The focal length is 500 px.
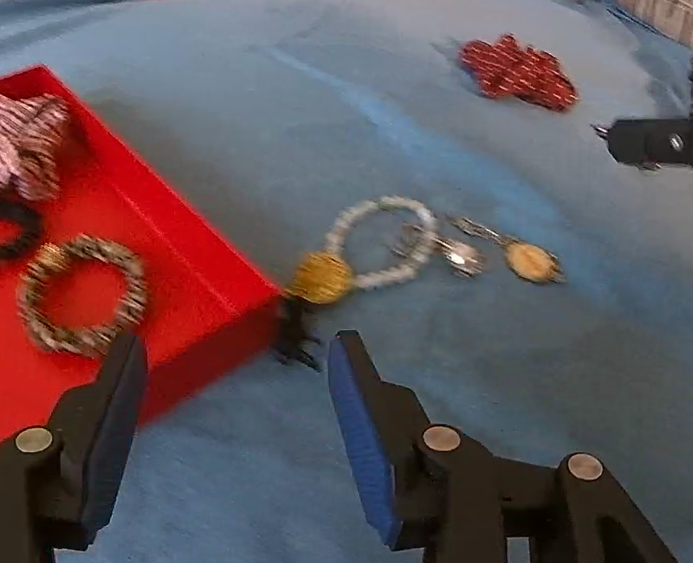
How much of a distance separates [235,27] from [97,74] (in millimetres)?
140

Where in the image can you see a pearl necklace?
[376, 241]

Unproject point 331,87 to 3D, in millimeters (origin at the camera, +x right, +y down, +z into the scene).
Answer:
(-7, -137, 334)

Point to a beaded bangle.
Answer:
(83,294)

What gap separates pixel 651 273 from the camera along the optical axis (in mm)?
254

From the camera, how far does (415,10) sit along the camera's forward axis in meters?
0.475

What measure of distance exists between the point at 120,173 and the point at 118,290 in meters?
0.068

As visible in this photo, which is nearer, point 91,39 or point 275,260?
point 275,260

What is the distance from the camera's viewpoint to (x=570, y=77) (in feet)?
1.385

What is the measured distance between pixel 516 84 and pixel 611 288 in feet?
0.591

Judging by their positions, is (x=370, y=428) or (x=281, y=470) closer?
(x=370, y=428)

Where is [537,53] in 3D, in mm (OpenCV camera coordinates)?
(167, -178, 359)

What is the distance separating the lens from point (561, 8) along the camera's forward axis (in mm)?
570

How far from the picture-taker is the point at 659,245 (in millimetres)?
273

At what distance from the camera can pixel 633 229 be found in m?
0.280

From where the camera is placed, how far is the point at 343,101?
12.73 inches

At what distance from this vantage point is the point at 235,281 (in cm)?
18.7

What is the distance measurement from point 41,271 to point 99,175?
7.9cm

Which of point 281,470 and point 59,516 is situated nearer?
point 59,516

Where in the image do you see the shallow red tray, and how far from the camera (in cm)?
[210,241], 18.6 cm
